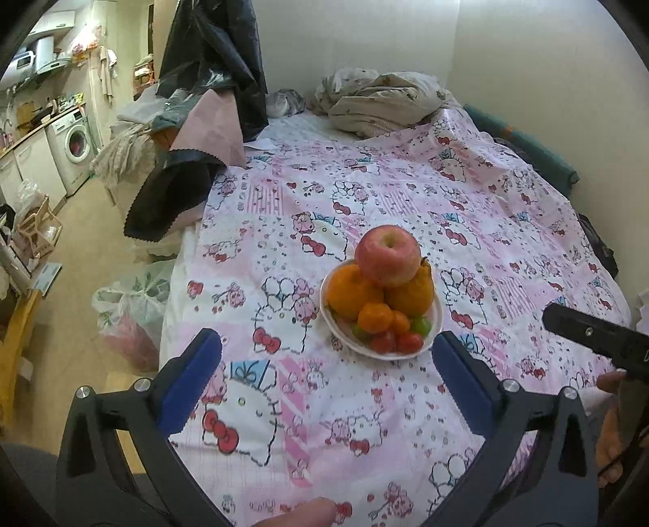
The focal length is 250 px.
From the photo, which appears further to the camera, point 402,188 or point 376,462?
point 402,188

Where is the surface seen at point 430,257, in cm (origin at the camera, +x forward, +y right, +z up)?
(48.4, 21.5, 0.5)

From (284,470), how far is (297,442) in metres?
0.040

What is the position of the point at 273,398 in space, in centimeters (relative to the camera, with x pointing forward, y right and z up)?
(26.1, -6.3, -16.6)

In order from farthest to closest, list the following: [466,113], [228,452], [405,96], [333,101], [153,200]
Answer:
[333,101], [466,113], [405,96], [153,200], [228,452]

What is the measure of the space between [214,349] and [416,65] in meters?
1.905

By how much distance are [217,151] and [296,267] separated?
326mm

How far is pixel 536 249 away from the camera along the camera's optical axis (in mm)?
523

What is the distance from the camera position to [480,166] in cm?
68.6

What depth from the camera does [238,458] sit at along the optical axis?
20.3cm

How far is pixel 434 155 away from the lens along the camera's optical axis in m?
0.788

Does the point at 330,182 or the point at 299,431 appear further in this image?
the point at 330,182

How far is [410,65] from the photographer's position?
1243 millimetres

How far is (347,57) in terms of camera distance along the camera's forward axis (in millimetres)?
1166

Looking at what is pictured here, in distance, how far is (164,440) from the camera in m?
0.043

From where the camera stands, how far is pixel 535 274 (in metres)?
0.450

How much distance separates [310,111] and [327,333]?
138.7cm
